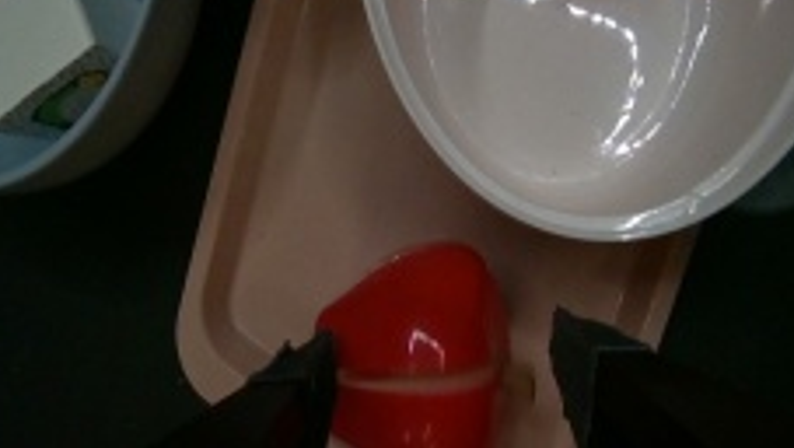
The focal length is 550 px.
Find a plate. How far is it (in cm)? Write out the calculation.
Position in the image: (271, 169)
Edges: (222, 139), (677, 291)
Apparent size = √((677 - 222)² + (291 - 139)²) = 480 px
Real size ≈ 15.4 cm
Distance from the camera = focal length · real size / apparent size = 550 · 15.4 / 480 = 17.6 cm
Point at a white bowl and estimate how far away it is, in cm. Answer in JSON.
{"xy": [613, 85], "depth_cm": 17.6}
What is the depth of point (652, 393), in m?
0.098
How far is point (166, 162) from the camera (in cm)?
19.9
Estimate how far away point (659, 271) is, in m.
0.177
